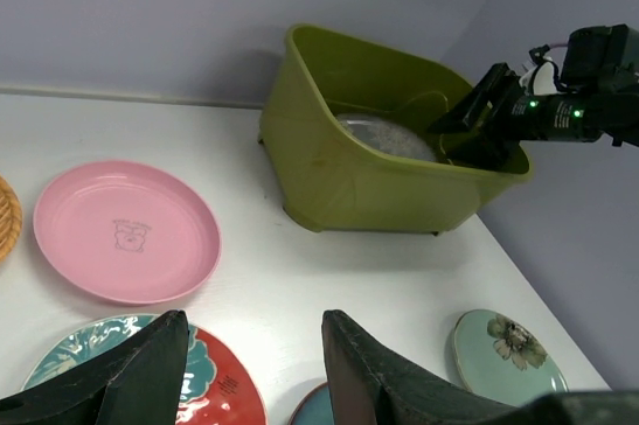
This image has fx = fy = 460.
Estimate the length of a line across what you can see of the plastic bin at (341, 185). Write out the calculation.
Physical size ≈ 36.5 cm
Edges: (263, 112), (507, 186)
Size in pixels = √((507 - 263)² + (186 - 112)²) = 255 px
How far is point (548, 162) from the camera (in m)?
0.77
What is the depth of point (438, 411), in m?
0.07
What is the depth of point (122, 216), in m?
0.52
